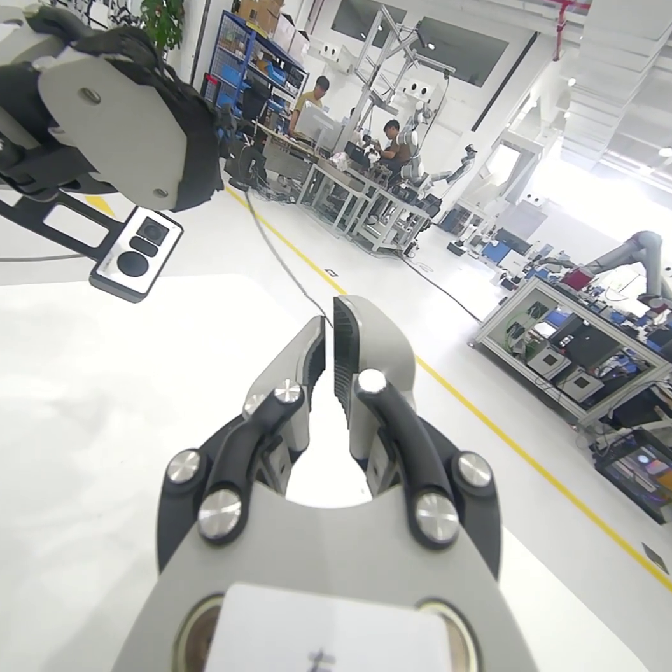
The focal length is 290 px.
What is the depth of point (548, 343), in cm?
277.4
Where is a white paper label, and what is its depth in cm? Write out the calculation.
Pixel: (268, 629)
Edges: (217, 627), (445, 627)
Size in the image = 445 - 217 = 228 px
True size ≈ 3.4 cm
Depth = focal length * true size / size in the image = 290 * 3.4 / 228 = 4.3 cm
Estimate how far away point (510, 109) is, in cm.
470.7
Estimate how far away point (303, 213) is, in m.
3.938
